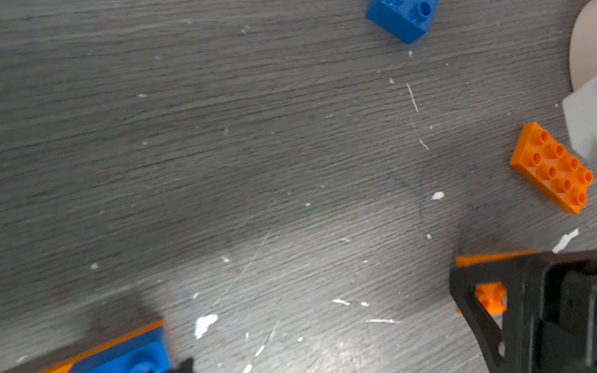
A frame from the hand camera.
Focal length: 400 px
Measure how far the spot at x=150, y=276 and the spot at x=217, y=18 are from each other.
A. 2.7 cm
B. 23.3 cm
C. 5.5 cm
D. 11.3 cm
D
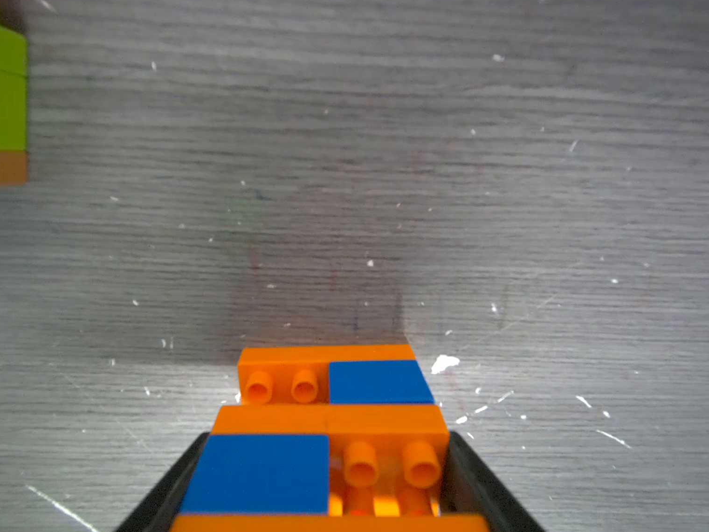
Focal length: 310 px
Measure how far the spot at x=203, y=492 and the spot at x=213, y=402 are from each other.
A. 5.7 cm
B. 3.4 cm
A
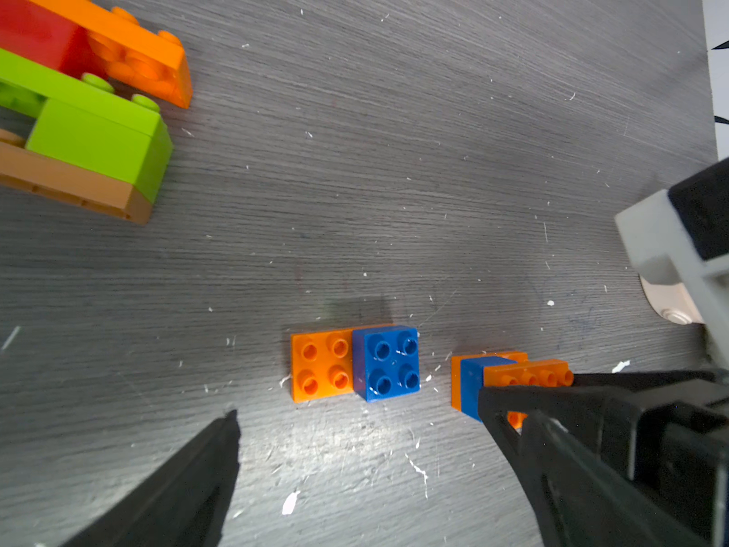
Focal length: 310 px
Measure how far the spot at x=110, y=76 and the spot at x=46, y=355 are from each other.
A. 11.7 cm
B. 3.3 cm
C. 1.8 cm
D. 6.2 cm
A
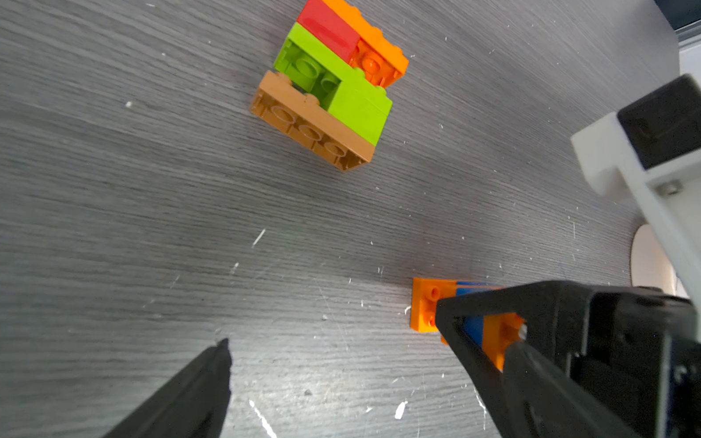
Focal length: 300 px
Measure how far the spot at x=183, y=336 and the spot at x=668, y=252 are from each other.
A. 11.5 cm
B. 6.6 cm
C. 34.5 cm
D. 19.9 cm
D
